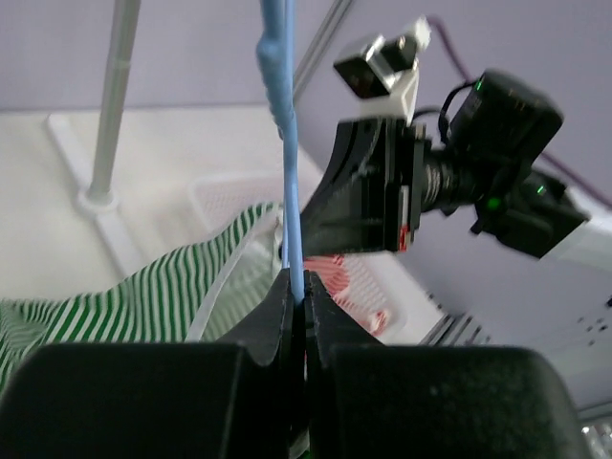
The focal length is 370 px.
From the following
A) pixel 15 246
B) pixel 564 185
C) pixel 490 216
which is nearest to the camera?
pixel 490 216

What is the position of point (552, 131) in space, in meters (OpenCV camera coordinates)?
(0.188, -0.078, 0.284)

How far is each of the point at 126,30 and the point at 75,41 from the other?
0.283 m

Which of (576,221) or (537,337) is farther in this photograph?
(537,337)

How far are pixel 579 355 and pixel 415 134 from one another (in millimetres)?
688

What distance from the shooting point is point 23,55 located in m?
0.539

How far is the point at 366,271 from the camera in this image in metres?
0.654

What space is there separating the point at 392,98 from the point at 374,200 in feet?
0.260

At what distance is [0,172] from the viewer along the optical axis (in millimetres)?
519

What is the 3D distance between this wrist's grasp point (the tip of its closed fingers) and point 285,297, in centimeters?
3.6

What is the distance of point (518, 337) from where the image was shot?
830 mm

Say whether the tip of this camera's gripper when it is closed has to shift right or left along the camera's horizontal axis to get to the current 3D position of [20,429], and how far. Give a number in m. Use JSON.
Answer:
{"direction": "left", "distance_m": 0.021}

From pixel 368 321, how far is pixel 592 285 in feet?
1.632

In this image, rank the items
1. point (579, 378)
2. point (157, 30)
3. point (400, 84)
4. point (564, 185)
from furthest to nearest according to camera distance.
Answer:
point (579, 378), point (157, 30), point (564, 185), point (400, 84)

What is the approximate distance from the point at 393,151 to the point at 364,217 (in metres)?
0.052

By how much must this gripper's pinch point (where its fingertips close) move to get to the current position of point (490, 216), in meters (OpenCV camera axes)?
(0.163, -0.034, 0.177)

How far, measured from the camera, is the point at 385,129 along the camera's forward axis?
264 millimetres

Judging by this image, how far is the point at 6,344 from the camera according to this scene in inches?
14.68

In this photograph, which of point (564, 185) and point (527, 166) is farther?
point (564, 185)

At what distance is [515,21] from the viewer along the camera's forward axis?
0.668 metres

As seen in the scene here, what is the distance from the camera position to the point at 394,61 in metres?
0.270

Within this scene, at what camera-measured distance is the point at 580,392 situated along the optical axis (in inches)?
28.21

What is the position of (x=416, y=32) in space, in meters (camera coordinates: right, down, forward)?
(0.078, -0.143, 0.263)

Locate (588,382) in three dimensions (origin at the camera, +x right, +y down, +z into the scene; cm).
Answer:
(53.5, 28.4, 70.1)

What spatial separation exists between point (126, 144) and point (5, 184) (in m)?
0.204

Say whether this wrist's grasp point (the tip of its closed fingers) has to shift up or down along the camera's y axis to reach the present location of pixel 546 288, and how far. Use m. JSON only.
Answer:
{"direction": "down", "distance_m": 0.096}

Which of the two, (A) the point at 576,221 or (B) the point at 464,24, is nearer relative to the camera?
(A) the point at 576,221
